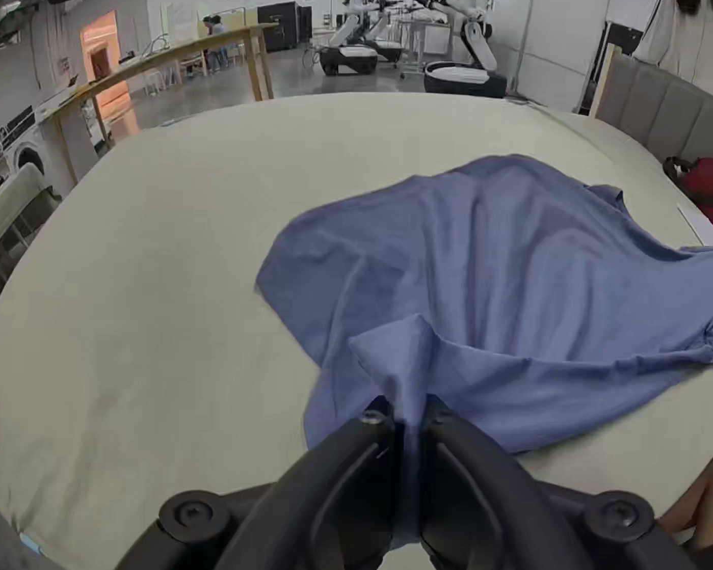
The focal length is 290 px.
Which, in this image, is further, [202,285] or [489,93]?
[489,93]

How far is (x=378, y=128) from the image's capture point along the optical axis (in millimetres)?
585

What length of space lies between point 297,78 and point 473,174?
3866 mm

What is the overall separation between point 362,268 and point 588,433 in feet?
0.875

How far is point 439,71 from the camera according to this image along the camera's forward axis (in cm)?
189.5

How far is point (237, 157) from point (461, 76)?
7.246ft

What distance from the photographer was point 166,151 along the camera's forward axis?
631 millimetres

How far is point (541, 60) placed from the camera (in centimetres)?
194.0

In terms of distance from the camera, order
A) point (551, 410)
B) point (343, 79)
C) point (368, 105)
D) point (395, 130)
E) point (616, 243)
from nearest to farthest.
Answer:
point (551, 410), point (616, 243), point (395, 130), point (368, 105), point (343, 79)

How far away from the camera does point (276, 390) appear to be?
0.226m

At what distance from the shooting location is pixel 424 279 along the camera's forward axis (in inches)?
11.40

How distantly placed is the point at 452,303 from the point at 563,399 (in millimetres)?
137

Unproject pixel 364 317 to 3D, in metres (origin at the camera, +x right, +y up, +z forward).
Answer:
(0.007, -0.030, 0.265)

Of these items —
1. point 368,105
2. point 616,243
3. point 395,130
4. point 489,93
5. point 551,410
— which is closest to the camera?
point 551,410

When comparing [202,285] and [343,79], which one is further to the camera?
[343,79]

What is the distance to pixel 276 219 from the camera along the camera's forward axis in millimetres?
376

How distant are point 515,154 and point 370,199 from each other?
0.286 meters

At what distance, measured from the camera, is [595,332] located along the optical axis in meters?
0.224

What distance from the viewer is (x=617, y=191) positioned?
0.360 meters

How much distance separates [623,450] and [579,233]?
28.7 centimetres

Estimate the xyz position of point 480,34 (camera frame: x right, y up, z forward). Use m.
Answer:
(0.926, 2.071, 1.625)

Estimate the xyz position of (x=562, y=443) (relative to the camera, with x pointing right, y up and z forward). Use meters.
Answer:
(0.159, -0.132, 0.169)

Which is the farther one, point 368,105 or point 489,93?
point 489,93
